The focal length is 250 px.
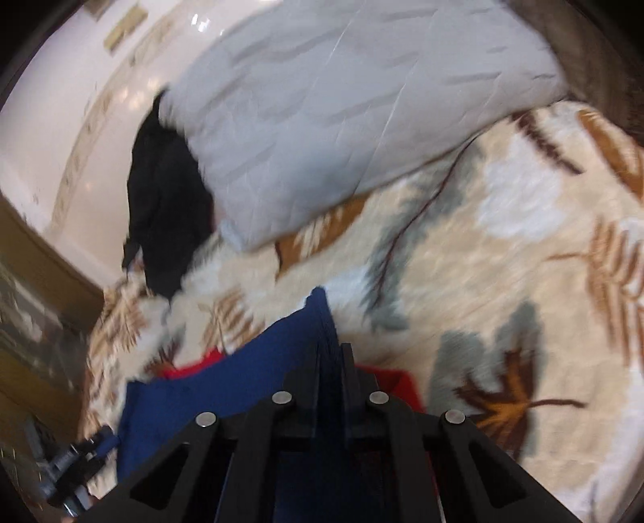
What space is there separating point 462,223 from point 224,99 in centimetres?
30.2

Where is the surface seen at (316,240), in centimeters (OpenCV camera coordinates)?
(-1.2, -4.6, 26.3)

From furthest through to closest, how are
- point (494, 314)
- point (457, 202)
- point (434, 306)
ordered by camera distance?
point (457, 202) → point (434, 306) → point (494, 314)

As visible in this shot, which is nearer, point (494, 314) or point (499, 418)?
point (499, 418)

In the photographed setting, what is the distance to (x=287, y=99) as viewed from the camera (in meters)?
0.208

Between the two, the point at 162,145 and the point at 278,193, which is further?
the point at 162,145

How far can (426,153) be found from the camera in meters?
0.215

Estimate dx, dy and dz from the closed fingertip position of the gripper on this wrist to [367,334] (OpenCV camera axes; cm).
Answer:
(2.8, 0.1, 4.8)

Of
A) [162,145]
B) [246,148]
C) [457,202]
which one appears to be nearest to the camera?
[457,202]

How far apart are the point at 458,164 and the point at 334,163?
0.418ft

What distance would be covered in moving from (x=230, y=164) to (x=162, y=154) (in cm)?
34.5

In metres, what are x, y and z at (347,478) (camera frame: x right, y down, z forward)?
(0.009, 0.087, 0.085)

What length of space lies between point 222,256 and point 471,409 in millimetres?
345

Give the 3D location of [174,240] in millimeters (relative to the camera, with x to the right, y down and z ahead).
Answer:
(-286, -80, 395)

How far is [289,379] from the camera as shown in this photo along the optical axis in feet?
0.294

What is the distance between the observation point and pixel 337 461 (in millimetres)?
90

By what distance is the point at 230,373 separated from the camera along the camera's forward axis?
18.6 centimetres

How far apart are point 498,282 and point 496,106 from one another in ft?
0.697

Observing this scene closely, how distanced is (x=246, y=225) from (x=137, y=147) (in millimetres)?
553

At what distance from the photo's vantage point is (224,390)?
0.594 feet

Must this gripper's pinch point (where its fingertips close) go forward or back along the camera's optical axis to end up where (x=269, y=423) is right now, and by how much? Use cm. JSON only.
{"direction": "back", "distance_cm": 6.5}

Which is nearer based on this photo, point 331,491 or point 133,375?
point 331,491

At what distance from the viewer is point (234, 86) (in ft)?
0.713

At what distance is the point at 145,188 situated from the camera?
389 mm

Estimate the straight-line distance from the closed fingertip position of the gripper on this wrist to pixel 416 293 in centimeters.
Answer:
8.4

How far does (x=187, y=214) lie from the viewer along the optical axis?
0.389 m

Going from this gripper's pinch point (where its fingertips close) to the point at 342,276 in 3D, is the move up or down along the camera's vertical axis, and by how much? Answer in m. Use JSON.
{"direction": "up", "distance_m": 0.042}
